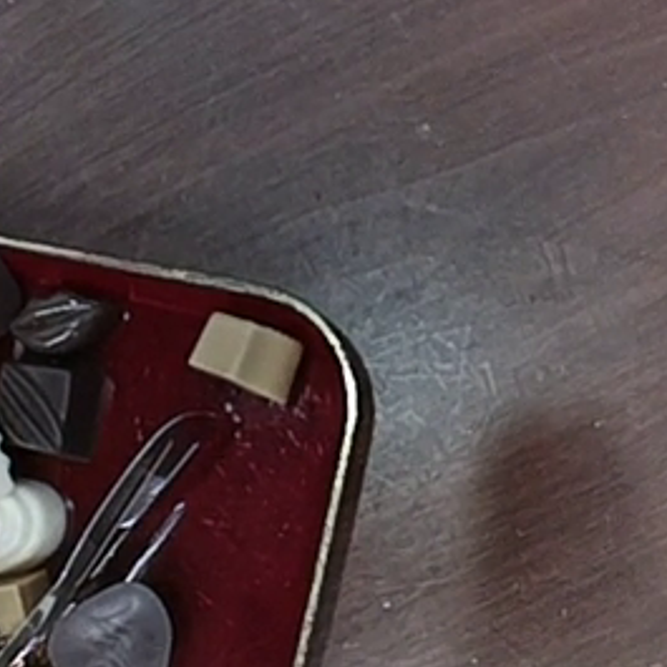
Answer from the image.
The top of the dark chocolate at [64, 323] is 0.015 m above the tabletop.
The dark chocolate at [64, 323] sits 0.227 m from the camera.
